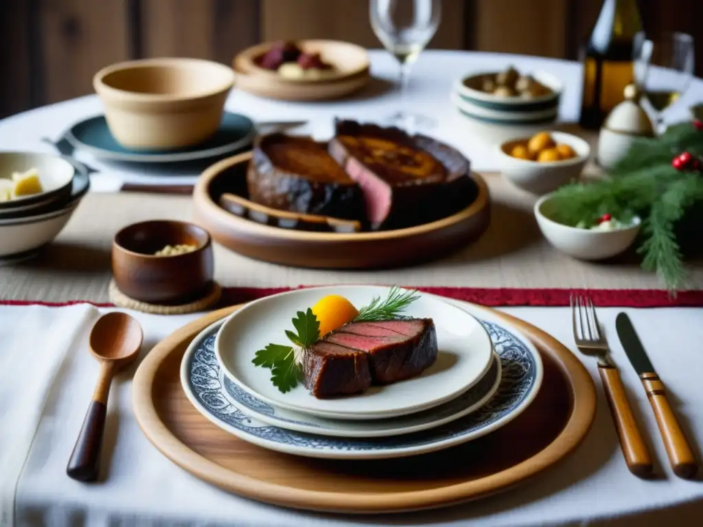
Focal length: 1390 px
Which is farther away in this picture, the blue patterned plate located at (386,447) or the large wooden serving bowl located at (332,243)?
The large wooden serving bowl.

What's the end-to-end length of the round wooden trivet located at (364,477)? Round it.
Roughly 13 inches.

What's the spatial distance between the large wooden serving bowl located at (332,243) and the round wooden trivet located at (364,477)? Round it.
Roughly 17 inches.

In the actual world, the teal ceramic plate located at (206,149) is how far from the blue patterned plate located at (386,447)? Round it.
Roughly 32 inches.

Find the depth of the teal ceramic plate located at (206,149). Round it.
Roughly 68 inches.

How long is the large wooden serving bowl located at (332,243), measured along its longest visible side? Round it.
Roughly 12 inches.

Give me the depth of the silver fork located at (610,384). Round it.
Roughly 44 inches.

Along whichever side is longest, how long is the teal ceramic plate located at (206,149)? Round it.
Roughly 9 inches.

